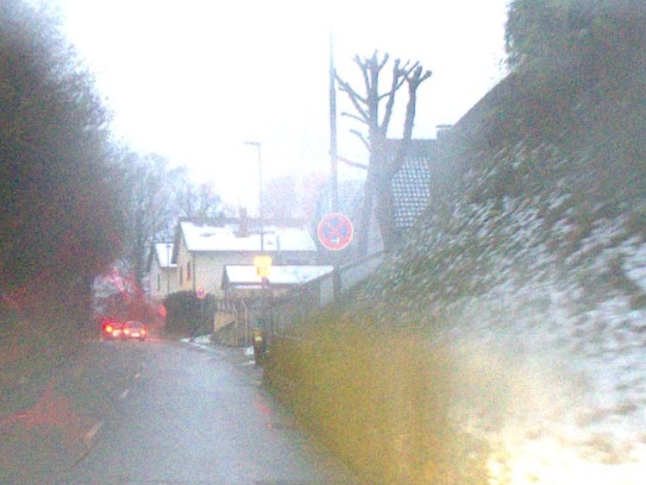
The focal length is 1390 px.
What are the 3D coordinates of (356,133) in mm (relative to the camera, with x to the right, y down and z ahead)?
(660, -2113, 28800)

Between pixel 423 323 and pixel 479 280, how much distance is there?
4.58ft

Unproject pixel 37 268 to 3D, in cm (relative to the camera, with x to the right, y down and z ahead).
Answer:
(-1095, 93, 5275)

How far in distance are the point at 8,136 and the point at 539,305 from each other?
1404cm

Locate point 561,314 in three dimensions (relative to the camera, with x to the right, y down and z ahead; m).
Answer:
(1.66, 0.49, 10.01)

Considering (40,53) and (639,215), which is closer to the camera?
(639,215)

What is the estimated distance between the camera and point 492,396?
969 cm

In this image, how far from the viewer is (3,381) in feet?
104

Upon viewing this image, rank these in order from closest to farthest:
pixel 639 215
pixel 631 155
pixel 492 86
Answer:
pixel 639 215
pixel 631 155
pixel 492 86

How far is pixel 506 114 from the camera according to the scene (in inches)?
686

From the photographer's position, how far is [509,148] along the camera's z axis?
54.8 ft

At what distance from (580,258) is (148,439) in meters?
8.18

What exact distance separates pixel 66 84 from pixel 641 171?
19.3 meters

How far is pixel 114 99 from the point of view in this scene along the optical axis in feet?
95.5

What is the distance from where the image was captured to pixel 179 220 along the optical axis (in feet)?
181

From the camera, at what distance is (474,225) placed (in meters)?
15.8

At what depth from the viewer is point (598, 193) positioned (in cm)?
1156

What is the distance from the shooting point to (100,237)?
53463mm

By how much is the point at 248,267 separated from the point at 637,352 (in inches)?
1862

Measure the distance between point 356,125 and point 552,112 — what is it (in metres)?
8.85

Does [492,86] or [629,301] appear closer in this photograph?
[629,301]

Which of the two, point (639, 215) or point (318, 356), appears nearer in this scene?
point (639, 215)

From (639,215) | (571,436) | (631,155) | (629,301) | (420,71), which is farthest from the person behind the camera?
(420,71)
